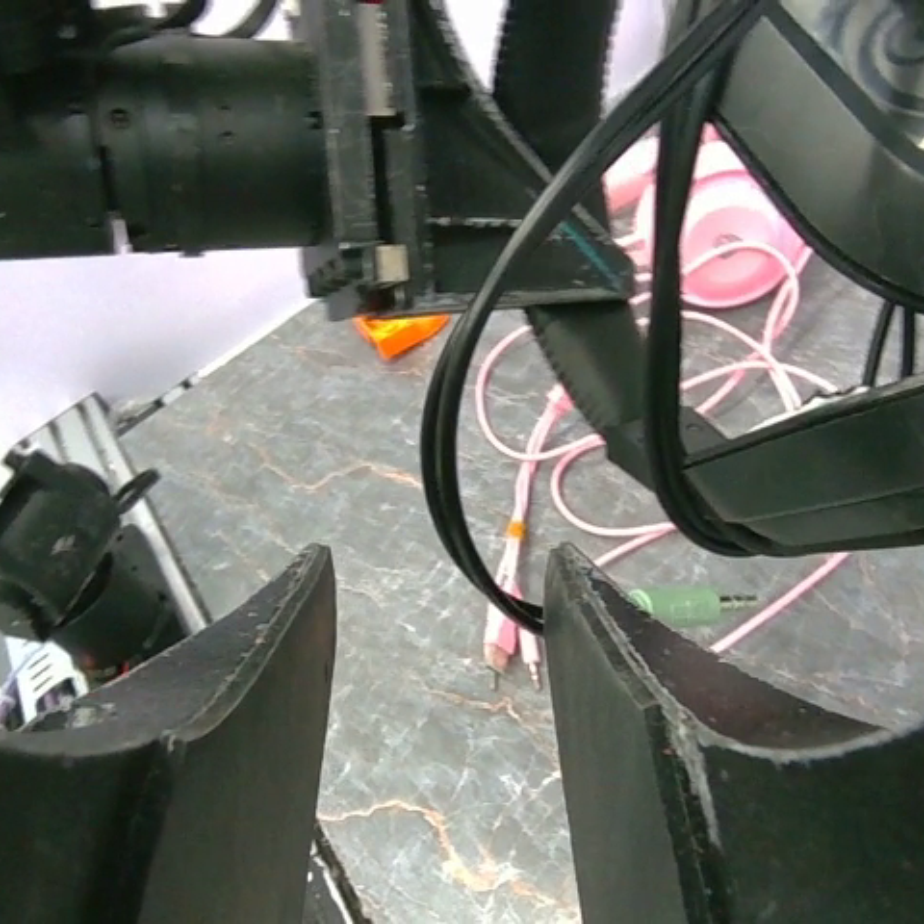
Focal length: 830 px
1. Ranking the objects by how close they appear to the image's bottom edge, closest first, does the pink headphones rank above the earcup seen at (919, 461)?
no
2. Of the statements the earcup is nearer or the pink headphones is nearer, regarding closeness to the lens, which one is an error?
the pink headphones is nearer
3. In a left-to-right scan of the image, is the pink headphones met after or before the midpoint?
after
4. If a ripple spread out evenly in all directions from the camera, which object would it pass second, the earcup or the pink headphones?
the pink headphones
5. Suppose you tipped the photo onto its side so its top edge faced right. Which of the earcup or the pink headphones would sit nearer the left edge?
the earcup
